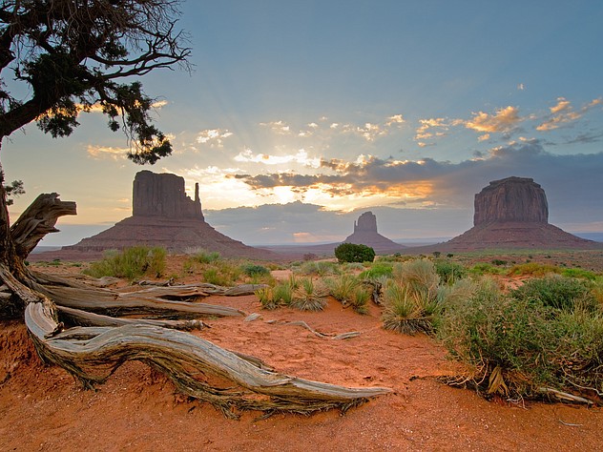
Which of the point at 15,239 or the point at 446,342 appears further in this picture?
the point at 15,239

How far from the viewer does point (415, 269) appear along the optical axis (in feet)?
34.0

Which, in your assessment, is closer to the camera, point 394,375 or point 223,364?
point 223,364

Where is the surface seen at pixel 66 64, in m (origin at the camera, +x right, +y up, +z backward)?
(-3.90, 2.68, -5.85)

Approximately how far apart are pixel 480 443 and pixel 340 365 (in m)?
2.06

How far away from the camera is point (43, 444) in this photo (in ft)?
10.4

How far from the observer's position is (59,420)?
353 centimetres

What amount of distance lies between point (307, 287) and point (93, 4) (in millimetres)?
7121

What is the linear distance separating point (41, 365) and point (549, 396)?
5934 mm

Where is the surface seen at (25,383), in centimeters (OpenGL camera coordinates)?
(-333, -191, -425)

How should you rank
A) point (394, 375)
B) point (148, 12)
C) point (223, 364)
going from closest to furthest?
point (223, 364)
point (394, 375)
point (148, 12)

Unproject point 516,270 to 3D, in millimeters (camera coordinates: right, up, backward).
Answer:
(11370, -2352, -18350)

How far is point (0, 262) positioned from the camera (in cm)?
595

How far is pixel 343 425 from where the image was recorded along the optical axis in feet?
10.6

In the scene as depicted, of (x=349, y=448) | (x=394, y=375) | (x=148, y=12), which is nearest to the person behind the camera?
(x=349, y=448)

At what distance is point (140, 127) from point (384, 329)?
6.97m

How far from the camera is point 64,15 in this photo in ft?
18.5

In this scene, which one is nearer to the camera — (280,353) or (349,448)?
(349,448)

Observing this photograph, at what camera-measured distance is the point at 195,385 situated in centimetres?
367

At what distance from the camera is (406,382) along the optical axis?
412cm

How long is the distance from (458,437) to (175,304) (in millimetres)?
5609

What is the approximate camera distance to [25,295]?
5.36 m

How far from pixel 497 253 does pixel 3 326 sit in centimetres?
6521
